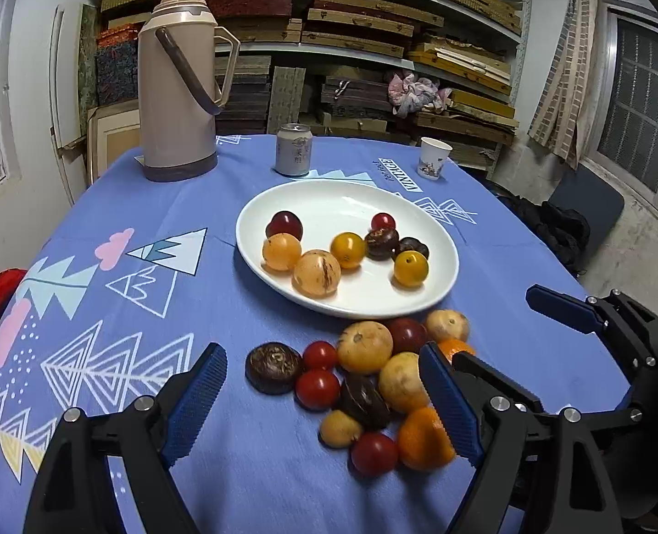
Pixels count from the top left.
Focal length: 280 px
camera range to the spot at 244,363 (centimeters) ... 19.9
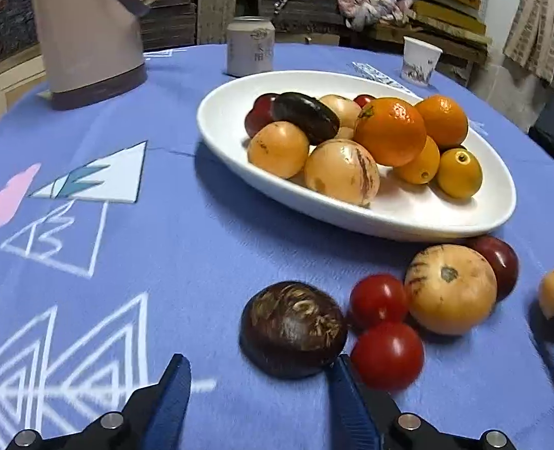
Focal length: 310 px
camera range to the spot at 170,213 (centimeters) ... 18.7
